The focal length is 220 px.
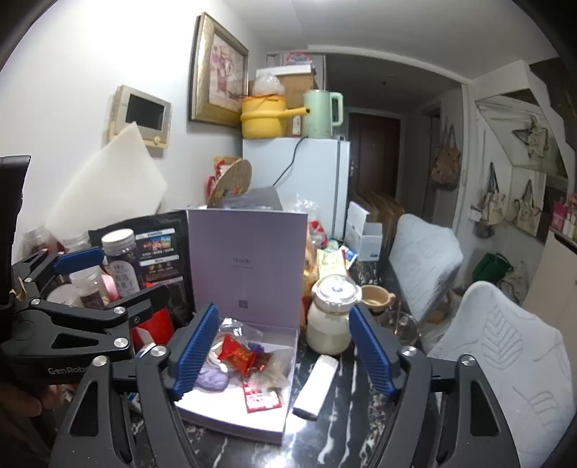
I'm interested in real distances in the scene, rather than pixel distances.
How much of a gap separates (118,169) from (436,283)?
32.89 inches

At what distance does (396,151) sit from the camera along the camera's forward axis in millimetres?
3197

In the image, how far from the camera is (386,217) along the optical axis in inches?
39.03

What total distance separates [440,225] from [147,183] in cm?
240.2

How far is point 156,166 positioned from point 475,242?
2243 mm

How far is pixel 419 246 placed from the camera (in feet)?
2.197

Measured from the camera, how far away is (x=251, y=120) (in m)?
0.892

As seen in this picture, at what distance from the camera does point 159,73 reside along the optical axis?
44.9 centimetres

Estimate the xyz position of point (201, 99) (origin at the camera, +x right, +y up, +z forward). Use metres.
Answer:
(-0.297, 0.529, 0.635)

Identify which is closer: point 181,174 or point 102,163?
point 102,163

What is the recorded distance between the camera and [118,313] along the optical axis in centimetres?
8.8

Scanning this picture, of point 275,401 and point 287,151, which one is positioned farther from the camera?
point 287,151

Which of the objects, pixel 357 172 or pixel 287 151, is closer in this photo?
pixel 287 151

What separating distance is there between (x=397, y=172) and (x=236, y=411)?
3977mm

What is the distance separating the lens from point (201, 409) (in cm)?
28.1

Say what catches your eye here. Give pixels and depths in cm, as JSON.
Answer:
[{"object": "white tissue pack", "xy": [317, 385], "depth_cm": 32.7}, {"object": "red pouch", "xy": [237, 356], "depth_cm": 33.5}, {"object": "cream teapot", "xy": [332, 317], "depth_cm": 36.9}]

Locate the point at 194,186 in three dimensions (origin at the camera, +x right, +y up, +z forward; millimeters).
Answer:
(-350, 230, 794)

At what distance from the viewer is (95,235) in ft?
1.090
